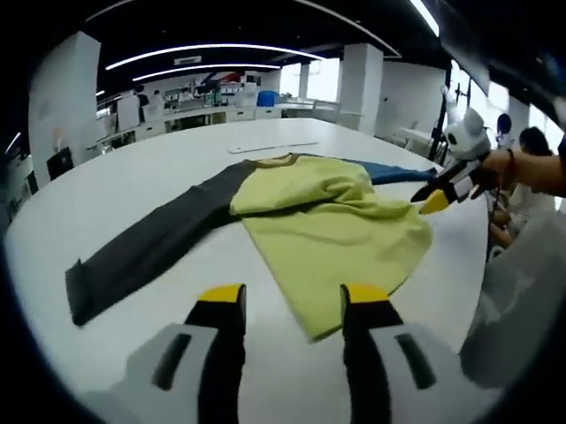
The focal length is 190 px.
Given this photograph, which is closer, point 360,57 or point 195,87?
point 360,57

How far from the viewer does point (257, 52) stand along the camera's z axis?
4228 mm

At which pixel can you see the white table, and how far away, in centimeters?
(133,177), 34.8 centimeters

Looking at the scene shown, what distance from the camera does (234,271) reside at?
0.17 meters

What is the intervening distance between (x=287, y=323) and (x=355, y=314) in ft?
0.24

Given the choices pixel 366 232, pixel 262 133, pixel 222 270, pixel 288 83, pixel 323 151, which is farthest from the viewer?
pixel 288 83

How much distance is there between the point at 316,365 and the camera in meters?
0.10

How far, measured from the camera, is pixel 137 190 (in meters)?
0.29

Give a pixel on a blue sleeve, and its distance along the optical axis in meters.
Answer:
[389,170], 0.407 meters

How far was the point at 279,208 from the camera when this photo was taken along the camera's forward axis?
25.6cm

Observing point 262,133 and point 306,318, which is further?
point 262,133

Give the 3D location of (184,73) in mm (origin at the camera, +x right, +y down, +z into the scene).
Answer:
(-3374, -4273, 4011)

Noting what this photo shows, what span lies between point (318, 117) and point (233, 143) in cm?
247.4

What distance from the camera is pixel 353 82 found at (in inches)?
132.73

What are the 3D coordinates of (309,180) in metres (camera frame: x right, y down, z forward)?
(0.028, -0.041, 0.271)

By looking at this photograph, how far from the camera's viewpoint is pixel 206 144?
0.56 meters

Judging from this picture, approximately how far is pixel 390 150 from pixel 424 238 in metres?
0.53

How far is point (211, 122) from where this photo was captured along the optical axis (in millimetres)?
2451

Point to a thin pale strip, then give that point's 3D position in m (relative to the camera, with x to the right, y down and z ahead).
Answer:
(270, 147), at (-0.060, -0.178, 0.518)

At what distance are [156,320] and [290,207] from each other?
0.712 feet

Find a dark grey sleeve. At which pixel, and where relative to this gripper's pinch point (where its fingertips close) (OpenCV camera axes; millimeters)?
(150, 243), offset (-170, -7, 55)
